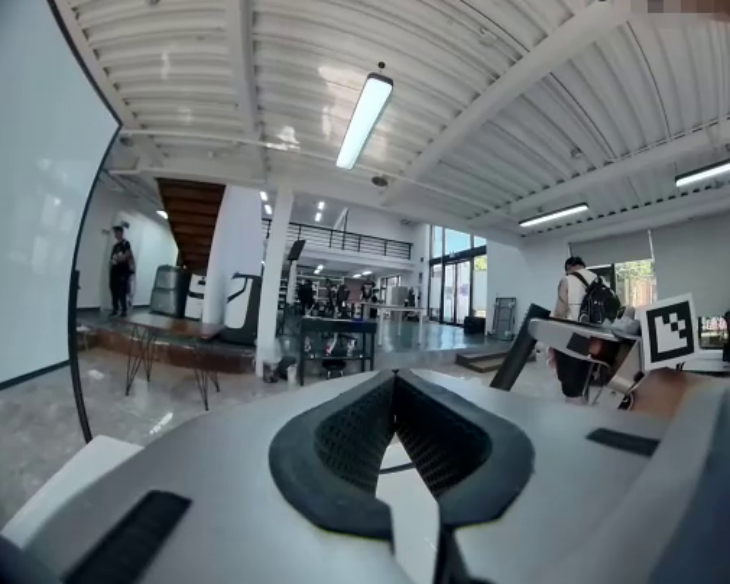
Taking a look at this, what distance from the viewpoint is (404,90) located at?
1.366 m

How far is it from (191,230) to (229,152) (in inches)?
81.27

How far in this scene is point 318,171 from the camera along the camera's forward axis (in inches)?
113.72

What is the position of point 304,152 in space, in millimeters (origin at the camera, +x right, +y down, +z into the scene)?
(-712, -1519, 2111)

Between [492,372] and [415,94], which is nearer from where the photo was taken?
[415,94]

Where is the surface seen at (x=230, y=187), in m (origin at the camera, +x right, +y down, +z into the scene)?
(-2.141, -1.561, 2.945)

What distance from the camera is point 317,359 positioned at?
9.609 feet

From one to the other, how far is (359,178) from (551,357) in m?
3.340

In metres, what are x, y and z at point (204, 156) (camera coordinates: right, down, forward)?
(-2.414, -1.870, 2.501)

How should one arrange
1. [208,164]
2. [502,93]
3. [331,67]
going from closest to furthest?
[502,93], [331,67], [208,164]

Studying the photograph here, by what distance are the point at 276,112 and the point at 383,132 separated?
3.753ft

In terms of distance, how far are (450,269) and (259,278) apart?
4.222 m

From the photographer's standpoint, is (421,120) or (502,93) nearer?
(502,93)

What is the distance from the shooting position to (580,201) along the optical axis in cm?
239.7

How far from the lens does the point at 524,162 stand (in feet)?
6.332

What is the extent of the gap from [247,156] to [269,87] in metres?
1.383

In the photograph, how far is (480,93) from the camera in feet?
3.939

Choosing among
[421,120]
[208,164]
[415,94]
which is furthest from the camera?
[208,164]

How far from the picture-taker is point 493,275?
4.896 m

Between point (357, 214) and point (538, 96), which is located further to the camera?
point (357, 214)

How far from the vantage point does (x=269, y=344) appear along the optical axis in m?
2.909

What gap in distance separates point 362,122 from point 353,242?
412.5cm

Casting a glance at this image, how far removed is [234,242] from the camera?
3521 mm
